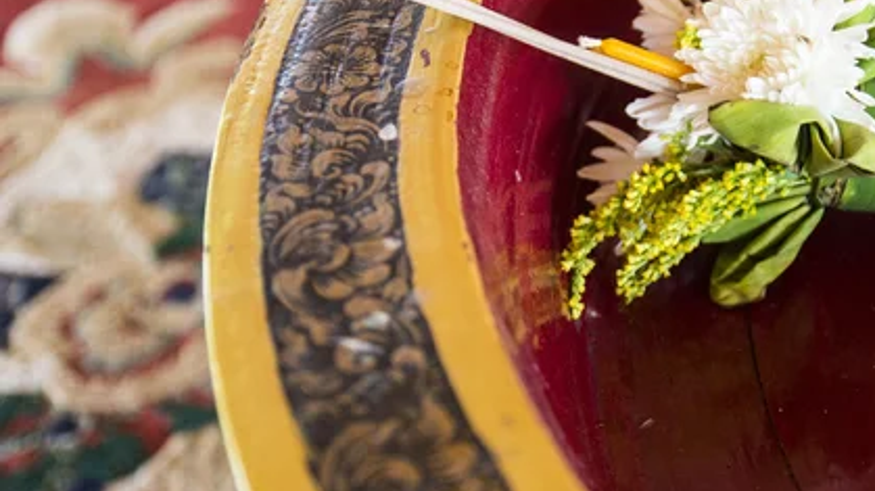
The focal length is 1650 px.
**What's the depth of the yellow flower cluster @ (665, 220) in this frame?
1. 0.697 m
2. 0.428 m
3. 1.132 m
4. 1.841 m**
2. 0.428 m

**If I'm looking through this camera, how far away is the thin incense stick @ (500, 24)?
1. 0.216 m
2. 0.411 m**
2. 0.411 m

